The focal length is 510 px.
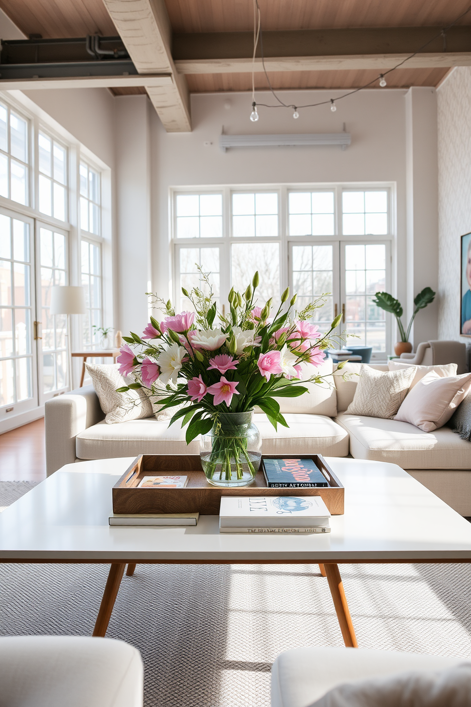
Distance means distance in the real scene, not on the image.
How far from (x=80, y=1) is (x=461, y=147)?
14.4 feet

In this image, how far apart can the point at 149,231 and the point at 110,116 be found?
1.62 metres

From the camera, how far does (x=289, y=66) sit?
5062mm

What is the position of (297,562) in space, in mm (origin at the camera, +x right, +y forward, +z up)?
(149, 1206, -498)

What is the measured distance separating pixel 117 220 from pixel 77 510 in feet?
20.4

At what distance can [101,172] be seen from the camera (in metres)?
7.09

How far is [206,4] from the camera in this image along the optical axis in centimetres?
475

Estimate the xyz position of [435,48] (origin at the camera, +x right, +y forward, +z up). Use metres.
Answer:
(1.98, 5.02, 3.03)

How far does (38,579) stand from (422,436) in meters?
1.92

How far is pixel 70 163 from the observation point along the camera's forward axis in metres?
6.18

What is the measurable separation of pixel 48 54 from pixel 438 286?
17.6ft

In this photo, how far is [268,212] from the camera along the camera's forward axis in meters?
7.34

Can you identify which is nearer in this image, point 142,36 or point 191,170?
point 142,36

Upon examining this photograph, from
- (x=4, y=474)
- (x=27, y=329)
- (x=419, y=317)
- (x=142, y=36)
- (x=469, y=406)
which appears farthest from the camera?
(x=419, y=317)

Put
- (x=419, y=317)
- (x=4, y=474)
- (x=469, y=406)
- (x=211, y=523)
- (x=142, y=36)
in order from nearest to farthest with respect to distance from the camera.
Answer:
(x=211, y=523)
(x=469, y=406)
(x=4, y=474)
(x=142, y=36)
(x=419, y=317)

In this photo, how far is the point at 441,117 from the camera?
6641 mm

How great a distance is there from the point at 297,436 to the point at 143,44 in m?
3.70

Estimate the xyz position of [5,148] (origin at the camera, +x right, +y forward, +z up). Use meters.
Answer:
(-2.18, 4.79, 1.94)

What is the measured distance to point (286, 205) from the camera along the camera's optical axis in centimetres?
729

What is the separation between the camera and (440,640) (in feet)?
5.16

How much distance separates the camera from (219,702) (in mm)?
1333

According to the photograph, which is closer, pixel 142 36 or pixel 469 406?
pixel 469 406

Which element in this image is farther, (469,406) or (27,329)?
(27,329)
